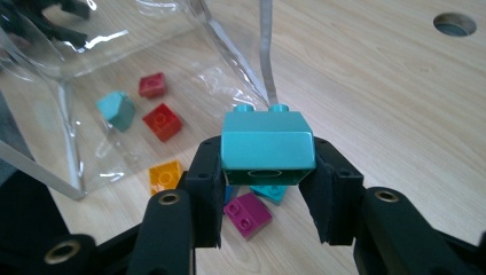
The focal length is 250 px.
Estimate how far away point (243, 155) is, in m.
0.087
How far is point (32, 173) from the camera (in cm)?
21.6
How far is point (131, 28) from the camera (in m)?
0.406
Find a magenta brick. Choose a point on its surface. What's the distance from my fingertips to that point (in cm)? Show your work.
Where the fingertips would meet: at (262, 152), depth ≈ 11.2 cm
Magenta brick: at (247, 212), depth ≈ 21.2 cm
Ahead = object depth - fingertip depth = 21.2 - 11.2 = 10.0 cm
Right of the fingertips ≈ -0.5 cm
Down from the fingertips ≈ 5.7 cm
Straight-line distance = √(ahead² + right² + down²) = √(10.0² + (-0.5)² + 5.7²) = 11.5 cm
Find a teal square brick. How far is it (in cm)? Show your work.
Pixel: (115, 105)
Edges: (106, 95), (130, 123)
Apparent size = √((130 - 106)² + (123 - 95)²) = 37 px
Actual size ≈ 4.1 cm
Distance from the camera = focal length · actual size / apparent size = 250 · 4.1 / 37 = 27.7 cm
